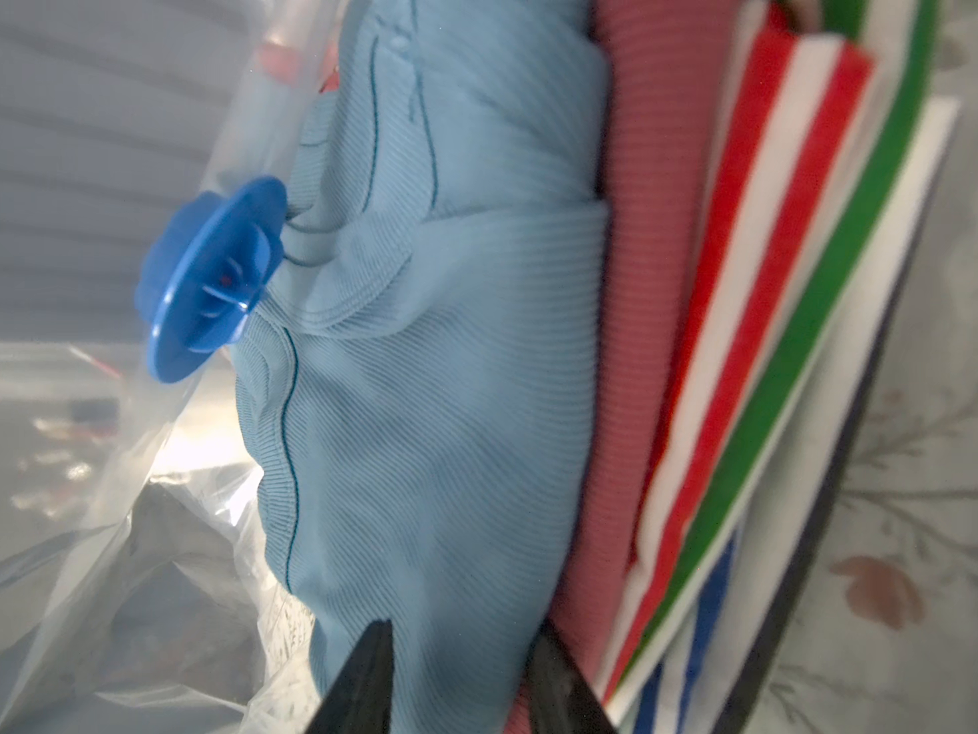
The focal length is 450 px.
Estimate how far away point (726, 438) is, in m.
0.08
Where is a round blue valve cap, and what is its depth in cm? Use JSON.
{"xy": [214, 259], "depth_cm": 10.4}
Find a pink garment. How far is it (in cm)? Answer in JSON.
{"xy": [649, 278], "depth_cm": 7.3}
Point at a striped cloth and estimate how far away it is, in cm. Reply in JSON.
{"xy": [724, 431], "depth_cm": 7.5}
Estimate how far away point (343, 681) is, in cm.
7.5
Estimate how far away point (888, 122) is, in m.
0.06
